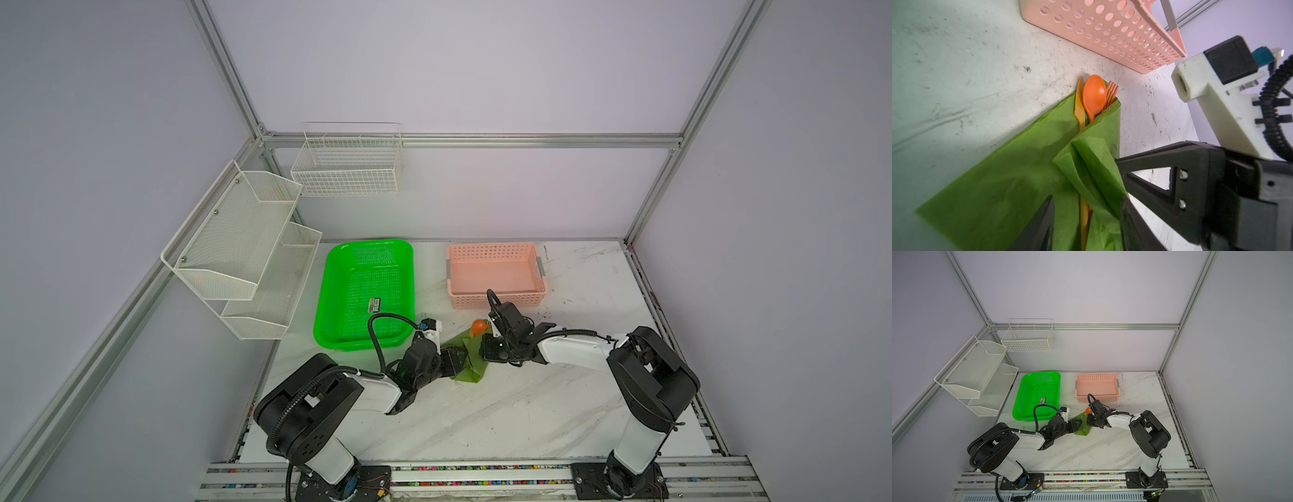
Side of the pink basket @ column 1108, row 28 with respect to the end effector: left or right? Right.
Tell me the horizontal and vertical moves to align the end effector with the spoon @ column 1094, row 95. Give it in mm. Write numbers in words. Eight millimetres right, forty-one millimetres up.
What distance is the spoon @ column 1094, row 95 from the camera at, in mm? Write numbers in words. One hundred sixty-seven millimetres.
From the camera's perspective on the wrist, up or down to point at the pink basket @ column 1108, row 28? Up.
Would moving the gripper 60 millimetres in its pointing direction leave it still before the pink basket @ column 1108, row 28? Yes.
